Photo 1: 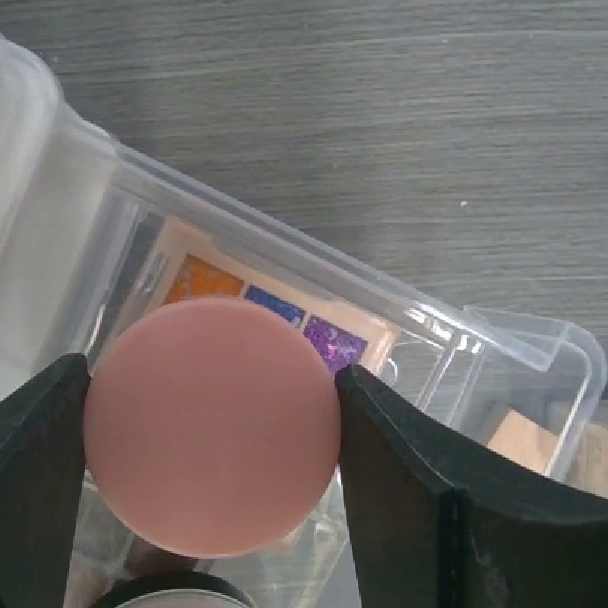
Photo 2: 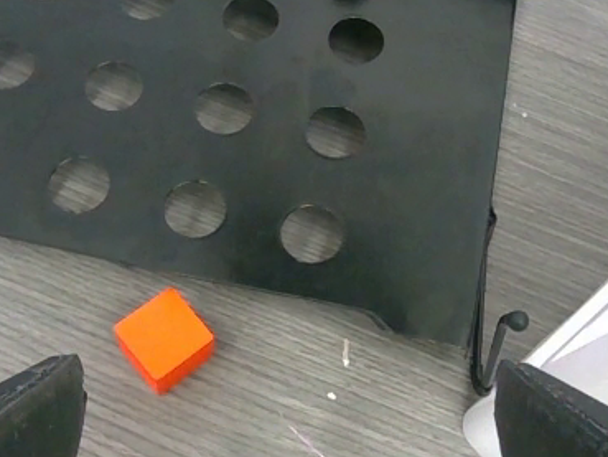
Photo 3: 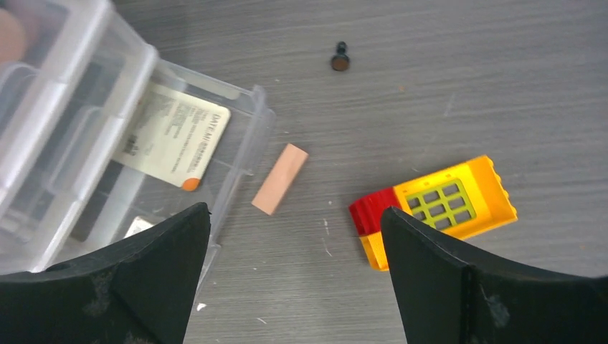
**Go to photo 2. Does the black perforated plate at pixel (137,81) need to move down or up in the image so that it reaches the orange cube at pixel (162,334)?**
down

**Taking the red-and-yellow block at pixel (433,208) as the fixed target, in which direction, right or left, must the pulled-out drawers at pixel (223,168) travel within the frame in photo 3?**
right

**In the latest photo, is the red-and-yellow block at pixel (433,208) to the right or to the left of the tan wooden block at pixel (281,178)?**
right

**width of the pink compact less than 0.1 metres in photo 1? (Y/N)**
Y

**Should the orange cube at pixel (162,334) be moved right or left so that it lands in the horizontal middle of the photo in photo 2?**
right

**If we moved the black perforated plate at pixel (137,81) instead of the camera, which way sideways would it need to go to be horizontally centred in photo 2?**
right

